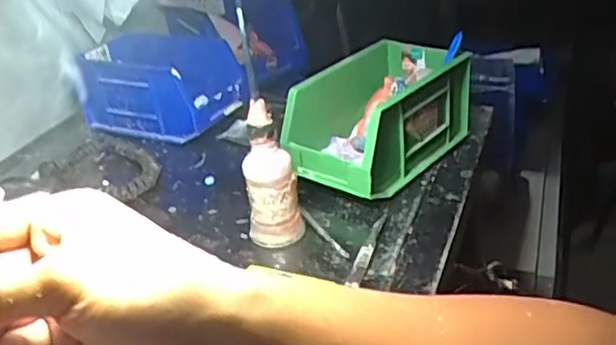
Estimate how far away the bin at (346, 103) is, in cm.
61.0
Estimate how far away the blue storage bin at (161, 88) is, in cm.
72.5
